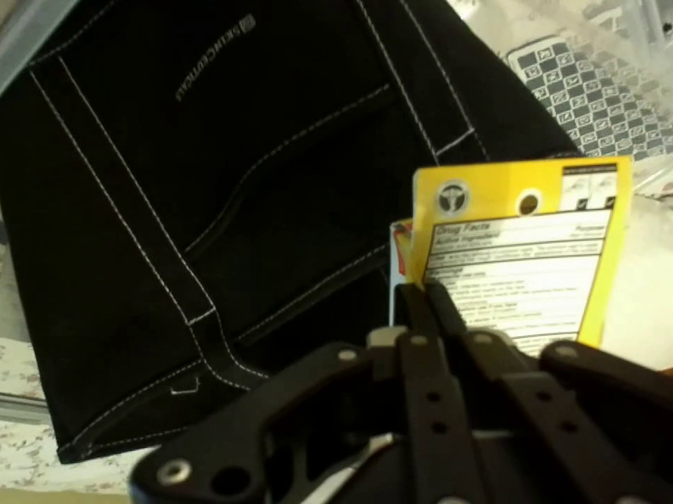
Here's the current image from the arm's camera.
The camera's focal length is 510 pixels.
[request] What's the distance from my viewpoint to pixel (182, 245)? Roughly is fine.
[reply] Approx. 38 cm.
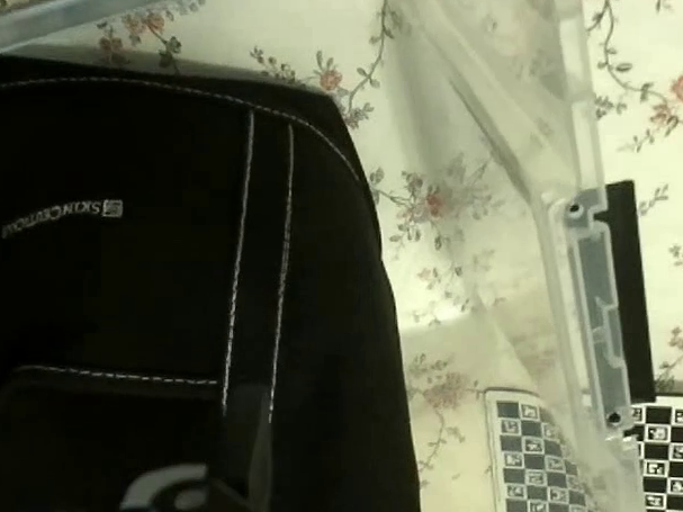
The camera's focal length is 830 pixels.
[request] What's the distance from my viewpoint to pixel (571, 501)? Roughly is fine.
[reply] Approx. 72 cm.
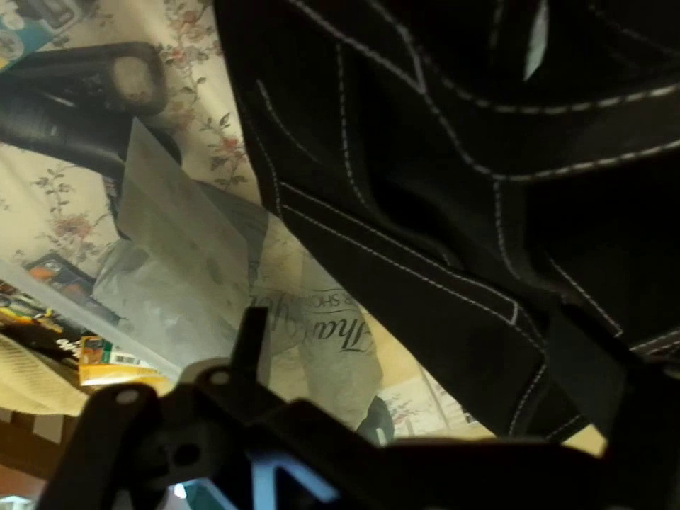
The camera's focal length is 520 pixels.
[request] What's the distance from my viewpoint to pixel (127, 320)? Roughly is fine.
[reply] Approx. 46 cm.
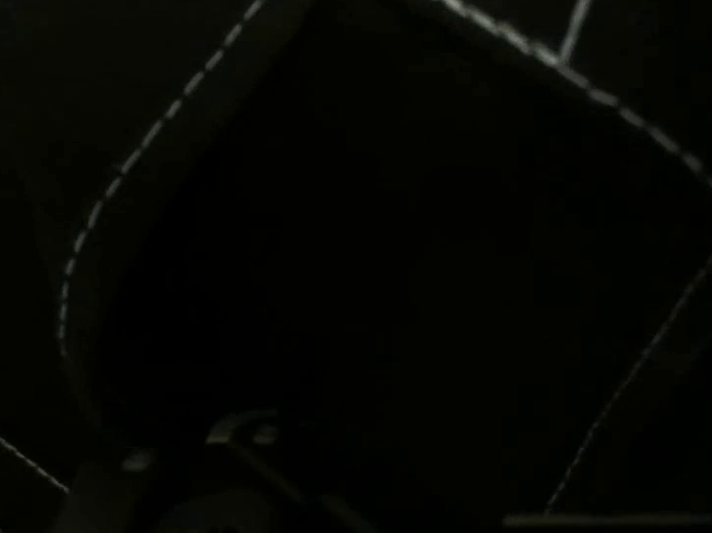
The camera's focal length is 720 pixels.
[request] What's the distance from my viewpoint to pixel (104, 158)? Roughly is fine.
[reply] Approx. 14 cm.
